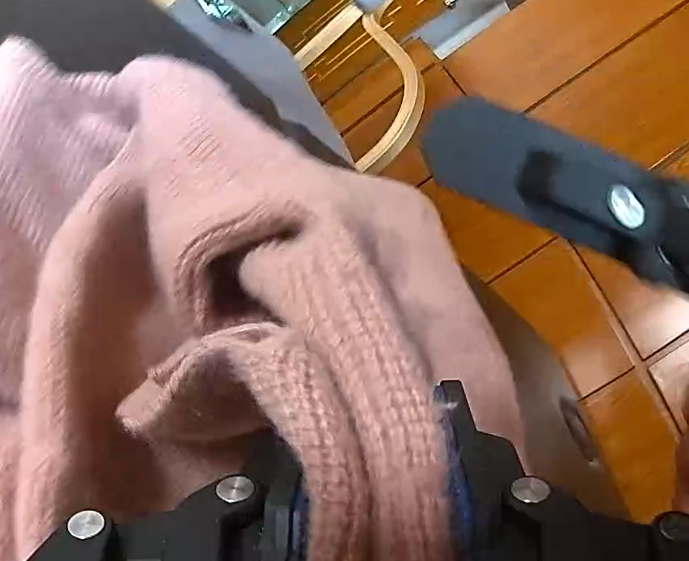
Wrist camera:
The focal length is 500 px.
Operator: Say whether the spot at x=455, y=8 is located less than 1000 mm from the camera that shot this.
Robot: No.
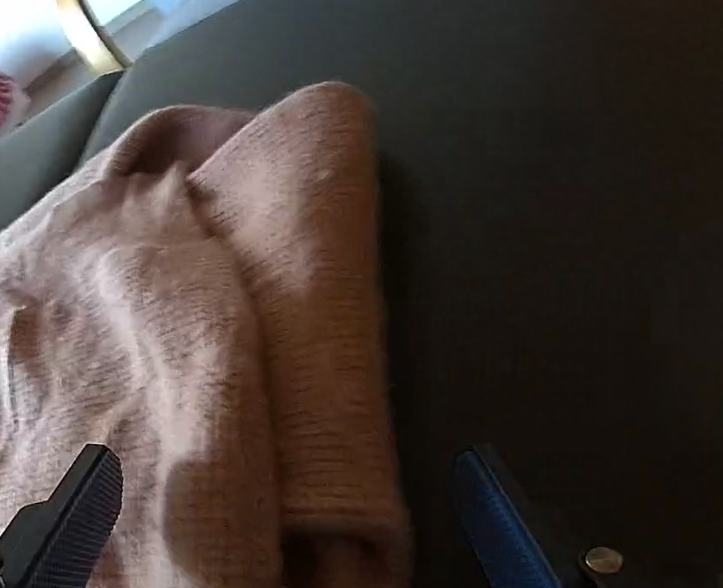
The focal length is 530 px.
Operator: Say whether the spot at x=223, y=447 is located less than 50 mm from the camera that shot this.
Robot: No.
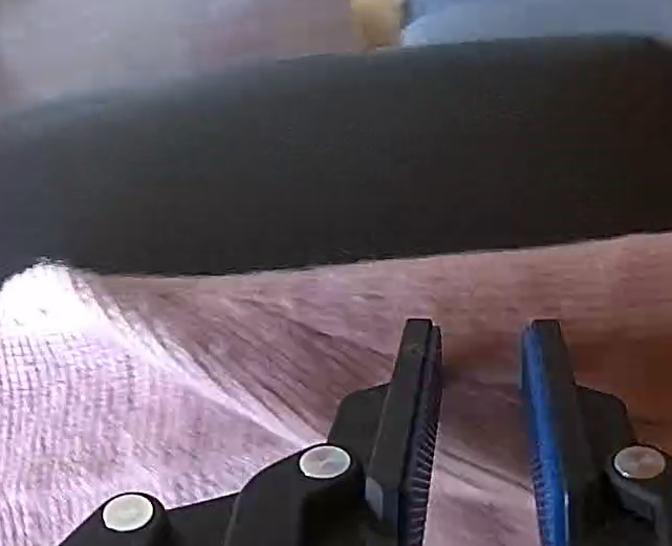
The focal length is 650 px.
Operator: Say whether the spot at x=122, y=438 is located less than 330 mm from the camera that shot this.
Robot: Yes.
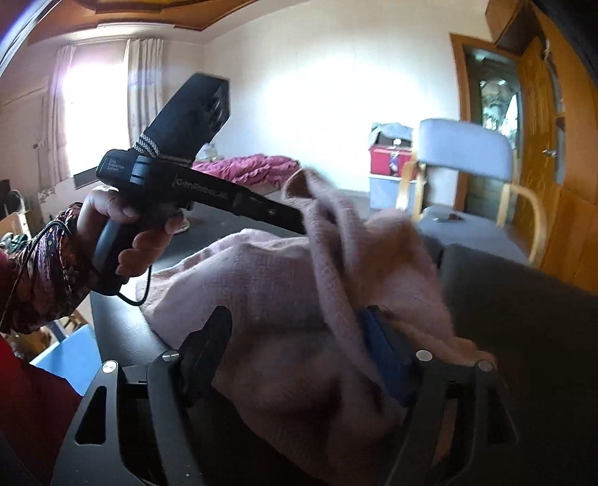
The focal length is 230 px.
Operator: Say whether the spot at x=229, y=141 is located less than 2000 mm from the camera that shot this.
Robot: No.
